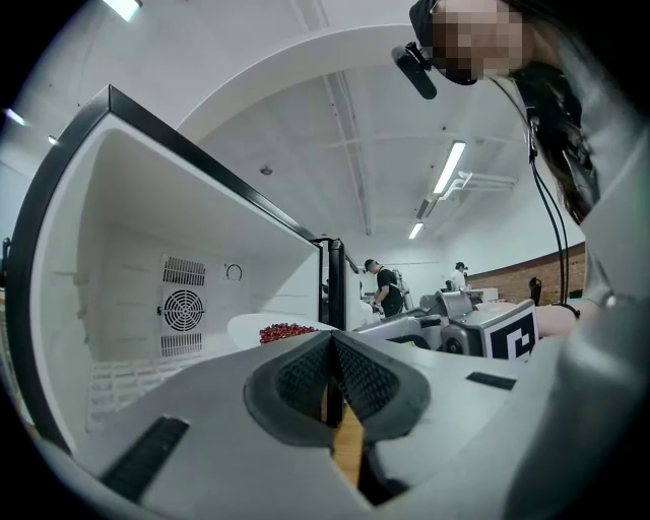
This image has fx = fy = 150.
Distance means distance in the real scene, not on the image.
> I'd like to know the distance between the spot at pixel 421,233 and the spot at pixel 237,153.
About 526 centimetres
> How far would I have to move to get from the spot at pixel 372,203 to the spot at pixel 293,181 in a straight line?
About 194 centimetres
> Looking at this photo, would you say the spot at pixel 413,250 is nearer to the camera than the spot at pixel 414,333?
No
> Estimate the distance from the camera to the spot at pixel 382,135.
About 178 centimetres
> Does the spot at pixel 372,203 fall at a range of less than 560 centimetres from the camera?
Yes
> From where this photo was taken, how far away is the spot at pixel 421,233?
About 443 centimetres
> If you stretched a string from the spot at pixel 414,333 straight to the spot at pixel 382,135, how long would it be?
About 258 centimetres
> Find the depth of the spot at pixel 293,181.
About 288 centimetres
